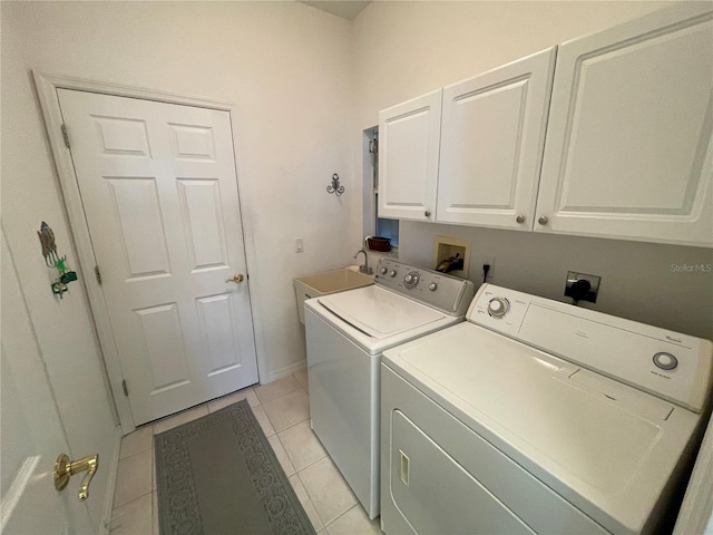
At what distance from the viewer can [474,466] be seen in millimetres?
795

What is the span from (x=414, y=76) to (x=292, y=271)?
5.37ft

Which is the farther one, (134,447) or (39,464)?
(134,447)

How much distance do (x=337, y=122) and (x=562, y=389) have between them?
2271 mm

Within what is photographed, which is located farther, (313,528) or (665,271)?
(313,528)

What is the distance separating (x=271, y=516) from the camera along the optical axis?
1.39m

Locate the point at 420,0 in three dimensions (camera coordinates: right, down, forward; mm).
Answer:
(380, -1581, 1658)

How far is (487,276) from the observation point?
156 centimetres

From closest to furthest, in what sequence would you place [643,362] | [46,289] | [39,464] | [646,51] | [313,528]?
[39,464]
[646,51]
[643,362]
[46,289]
[313,528]

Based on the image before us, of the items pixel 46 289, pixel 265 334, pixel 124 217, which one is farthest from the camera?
pixel 265 334

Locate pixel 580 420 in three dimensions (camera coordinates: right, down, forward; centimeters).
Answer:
(62, 42, 78)

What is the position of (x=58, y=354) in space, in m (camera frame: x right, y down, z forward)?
(-1.15, 0.34, 1.08)

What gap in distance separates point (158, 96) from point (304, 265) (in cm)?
142

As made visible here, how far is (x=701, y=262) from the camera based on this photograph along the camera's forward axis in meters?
0.94

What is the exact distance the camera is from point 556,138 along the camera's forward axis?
94 cm

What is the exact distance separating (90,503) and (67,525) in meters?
0.77

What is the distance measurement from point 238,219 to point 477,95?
5.38 ft

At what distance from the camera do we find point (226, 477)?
158 cm

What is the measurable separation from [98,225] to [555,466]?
7.43ft

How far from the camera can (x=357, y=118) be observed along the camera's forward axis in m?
2.36

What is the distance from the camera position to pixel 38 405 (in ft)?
2.04

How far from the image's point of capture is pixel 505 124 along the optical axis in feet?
3.49

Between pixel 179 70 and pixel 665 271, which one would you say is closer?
pixel 665 271
